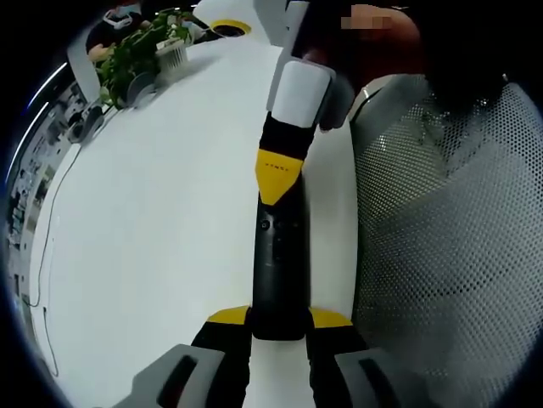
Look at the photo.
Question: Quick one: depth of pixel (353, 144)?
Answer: about 18.7 cm

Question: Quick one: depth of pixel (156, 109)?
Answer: about 25.8 cm

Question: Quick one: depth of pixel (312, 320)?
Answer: about 8.8 cm

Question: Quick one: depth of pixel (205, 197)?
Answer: about 16.1 cm

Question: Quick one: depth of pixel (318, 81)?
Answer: about 5.6 cm

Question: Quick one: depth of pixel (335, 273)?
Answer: about 12.9 cm

